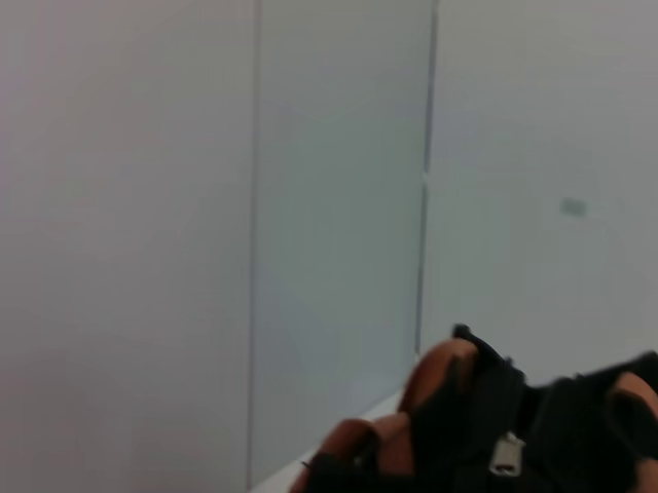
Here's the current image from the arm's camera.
[INFO] range to the spot at pixel (537, 88): 0.82 m.
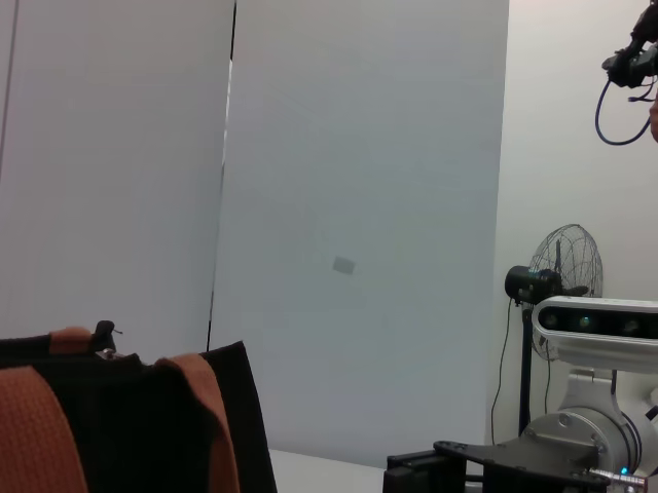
[INFO] range to the spot at pixel (152, 76): 0.77 m.
